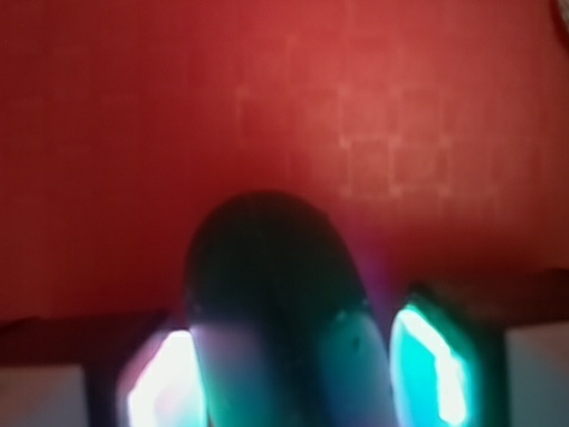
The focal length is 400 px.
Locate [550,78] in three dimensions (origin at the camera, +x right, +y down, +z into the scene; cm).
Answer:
(4.4, -2.2, 6.2)

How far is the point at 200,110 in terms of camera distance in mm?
63

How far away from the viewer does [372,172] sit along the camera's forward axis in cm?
6.4

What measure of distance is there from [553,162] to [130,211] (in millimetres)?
71

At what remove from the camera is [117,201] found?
6.5 centimetres

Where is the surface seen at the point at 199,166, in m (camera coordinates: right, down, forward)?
(-0.014, -0.008, 0.064)

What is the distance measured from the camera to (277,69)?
0.205ft

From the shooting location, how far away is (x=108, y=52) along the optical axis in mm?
62

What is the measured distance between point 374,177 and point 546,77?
34mm

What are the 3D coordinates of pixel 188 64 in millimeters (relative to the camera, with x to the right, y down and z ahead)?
(-15, -24, 62)

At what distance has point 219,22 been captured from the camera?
62mm

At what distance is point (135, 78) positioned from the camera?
0.063 meters

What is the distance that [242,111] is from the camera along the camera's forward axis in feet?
0.208

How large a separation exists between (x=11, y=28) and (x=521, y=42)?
0.277 ft

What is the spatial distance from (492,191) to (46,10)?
0.079m

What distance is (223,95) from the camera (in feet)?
0.207

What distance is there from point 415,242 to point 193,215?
0.122 feet
